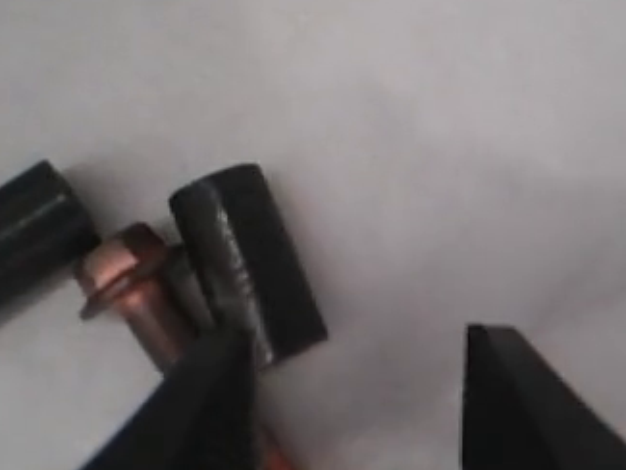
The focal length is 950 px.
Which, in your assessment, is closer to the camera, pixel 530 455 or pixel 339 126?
pixel 530 455

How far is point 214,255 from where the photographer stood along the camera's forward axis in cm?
15.9

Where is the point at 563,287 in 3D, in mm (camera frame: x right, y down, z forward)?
(47, 10, 178)

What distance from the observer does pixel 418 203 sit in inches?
7.00

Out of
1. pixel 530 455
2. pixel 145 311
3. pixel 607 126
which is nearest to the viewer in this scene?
pixel 530 455

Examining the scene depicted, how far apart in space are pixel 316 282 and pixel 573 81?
0.209 feet

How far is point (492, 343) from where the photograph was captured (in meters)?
0.110

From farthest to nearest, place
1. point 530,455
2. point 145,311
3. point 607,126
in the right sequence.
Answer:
point 607,126, point 145,311, point 530,455

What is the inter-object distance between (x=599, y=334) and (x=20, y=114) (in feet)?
0.373

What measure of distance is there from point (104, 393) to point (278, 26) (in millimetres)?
74

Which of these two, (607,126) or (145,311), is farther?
(607,126)

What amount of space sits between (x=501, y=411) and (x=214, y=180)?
0.255 ft

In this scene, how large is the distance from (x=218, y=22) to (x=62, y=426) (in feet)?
0.254

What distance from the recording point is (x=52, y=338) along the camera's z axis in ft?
0.559

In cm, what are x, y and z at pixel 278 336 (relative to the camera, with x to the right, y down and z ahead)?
(-0.6, 1.6, 15.8)

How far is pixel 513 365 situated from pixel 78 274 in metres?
0.083

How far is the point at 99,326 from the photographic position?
0.171 meters

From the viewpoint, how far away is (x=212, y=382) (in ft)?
0.332

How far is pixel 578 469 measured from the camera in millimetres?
84

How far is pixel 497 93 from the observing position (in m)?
0.181

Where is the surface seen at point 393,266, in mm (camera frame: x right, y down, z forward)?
(15, 6, 176)

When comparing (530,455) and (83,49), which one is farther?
(83,49)

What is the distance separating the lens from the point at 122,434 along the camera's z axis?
3.66 inches
